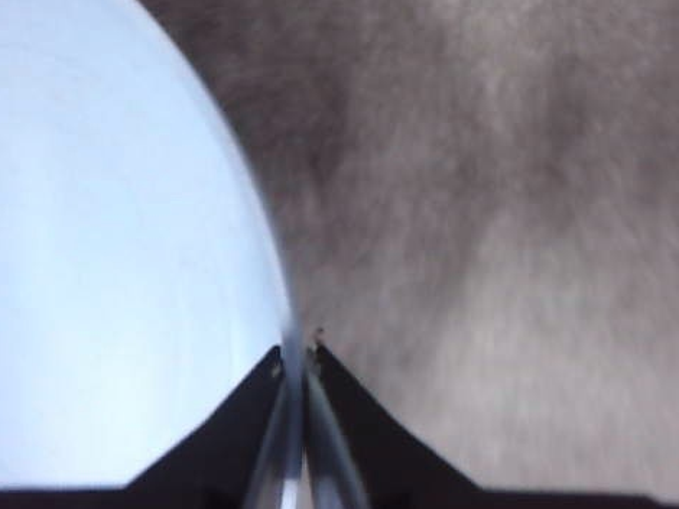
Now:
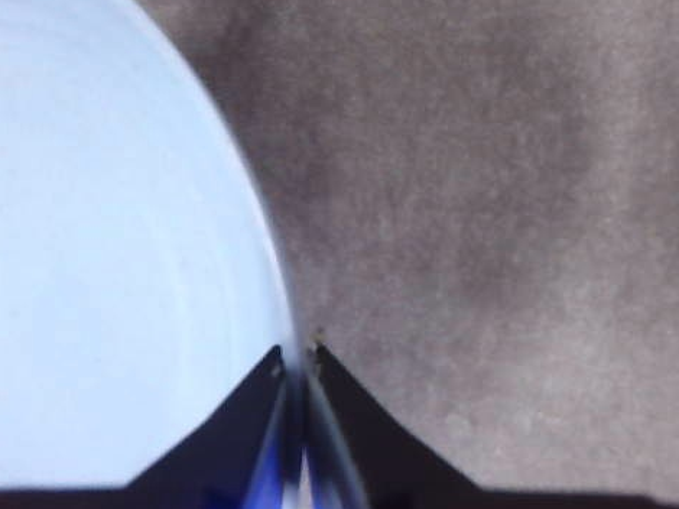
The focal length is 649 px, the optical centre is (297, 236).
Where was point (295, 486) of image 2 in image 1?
moved
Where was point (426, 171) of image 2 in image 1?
[362, 131]
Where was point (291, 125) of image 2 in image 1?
hidden
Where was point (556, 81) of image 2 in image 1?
[540, 0]
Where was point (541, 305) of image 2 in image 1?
[514, 314]
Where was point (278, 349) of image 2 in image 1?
on the gripper
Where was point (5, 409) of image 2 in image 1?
out of view
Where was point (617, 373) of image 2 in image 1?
[612, 403]
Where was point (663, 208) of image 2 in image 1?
out of view
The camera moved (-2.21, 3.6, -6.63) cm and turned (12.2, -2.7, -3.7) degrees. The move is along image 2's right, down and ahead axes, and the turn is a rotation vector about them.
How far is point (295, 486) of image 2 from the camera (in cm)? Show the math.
Same point in image 1: it moved, so can't triangulate
Depth ≈ 12.1 cm
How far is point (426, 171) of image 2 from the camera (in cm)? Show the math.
Same point in image 1: (362, 131)
Lens distortion: small
Without the rotation = (362, 131) rotated by (-12.2, 2.7, 3.7) degrees = (394, 275)
Shift in y = 275 - 171 = 104 px
Pixels from centre = 275 - 236 = 39 px
Depth = (focal length · move down - pixels from centre · move ahead) / shift = (649 · 3.6 - 39 · (-6.63)) / 104 = (2336.4 - (-258.57)) / 104 = 2594.97 / 104 = 25.0 cm
